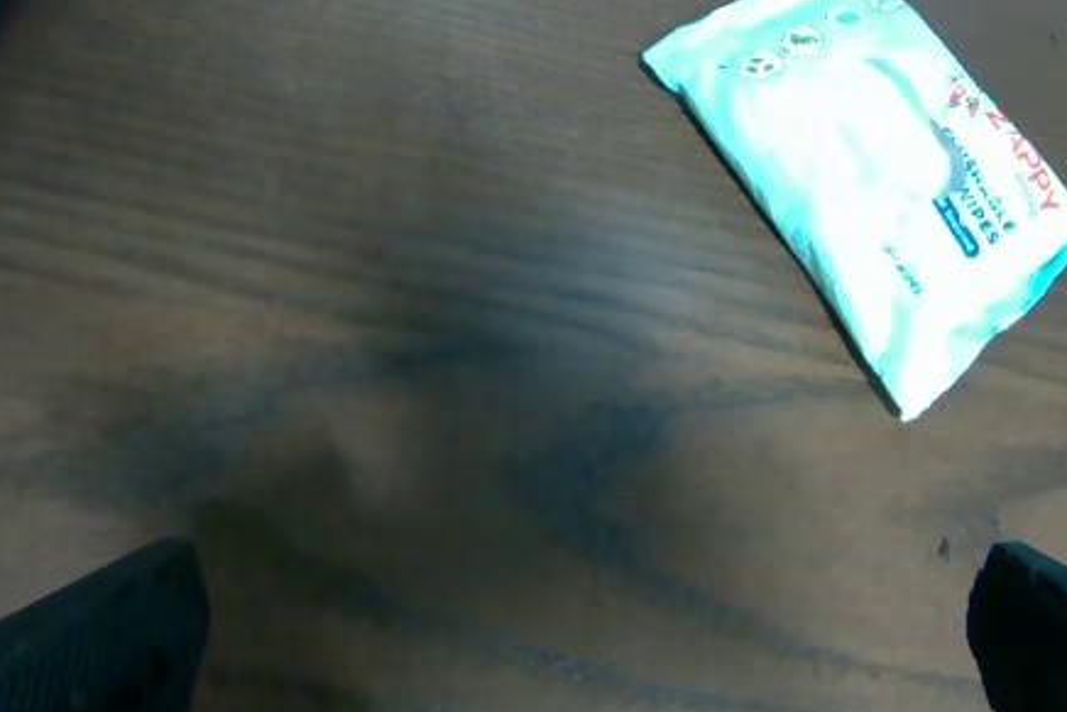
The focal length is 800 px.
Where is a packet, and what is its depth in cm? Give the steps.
Location: (933, 226)
Opposite edges: (780, 234), (981, 89)
Apparent size = √((981 - 780)² + (234 - 89)²) = 248 px
Real size ≈ 6.5 cm
Depth = focal length × real size / apparent size = 800 × 6.5 / 248 = 21.0 cm
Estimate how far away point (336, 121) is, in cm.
21.3
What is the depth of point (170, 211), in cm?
19.3
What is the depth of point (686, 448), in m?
0.200
